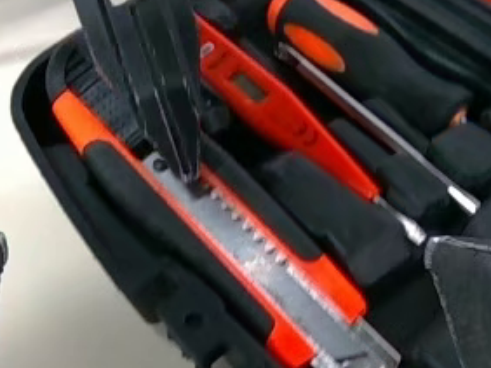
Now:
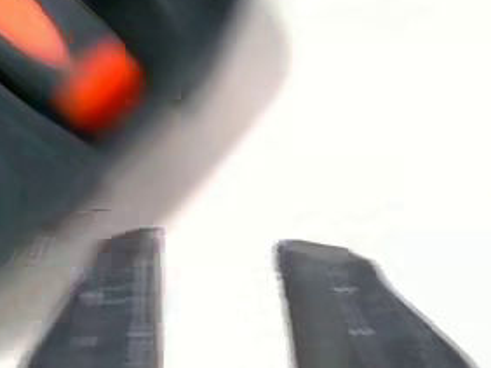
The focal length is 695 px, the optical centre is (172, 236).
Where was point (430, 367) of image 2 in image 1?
on the gripper
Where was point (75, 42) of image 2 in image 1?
out of view
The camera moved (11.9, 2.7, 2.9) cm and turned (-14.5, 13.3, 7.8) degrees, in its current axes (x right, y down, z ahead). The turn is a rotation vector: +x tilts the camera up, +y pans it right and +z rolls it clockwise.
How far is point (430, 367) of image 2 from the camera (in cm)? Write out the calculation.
Same point in image 1: it moves with the camera, so can't triangulate
Depth ≈ 7.8 cm
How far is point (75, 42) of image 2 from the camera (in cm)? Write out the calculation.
Same point in image 1: out of view, so can't triangulate
Depth ≈ 15.5 cm
